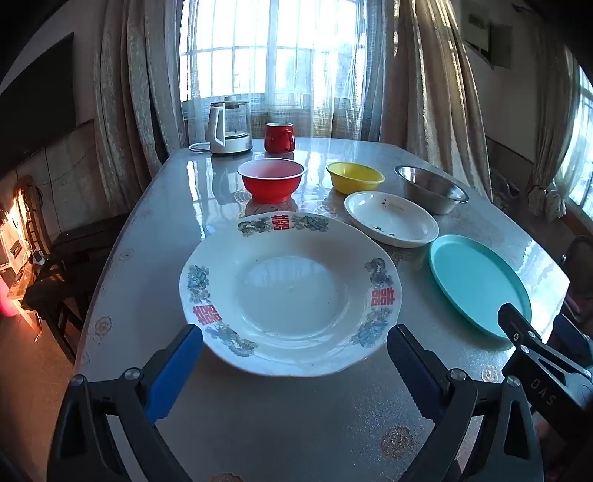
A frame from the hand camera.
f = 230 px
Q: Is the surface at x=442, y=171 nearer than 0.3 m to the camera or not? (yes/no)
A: No.
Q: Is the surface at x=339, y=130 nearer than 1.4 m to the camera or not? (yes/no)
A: Yes.
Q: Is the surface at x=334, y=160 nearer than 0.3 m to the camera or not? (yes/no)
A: No.
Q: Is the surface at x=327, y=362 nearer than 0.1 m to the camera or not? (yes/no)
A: No.
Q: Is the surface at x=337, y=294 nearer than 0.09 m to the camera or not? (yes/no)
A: No.
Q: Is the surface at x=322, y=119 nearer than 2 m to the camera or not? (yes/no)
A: Yes.
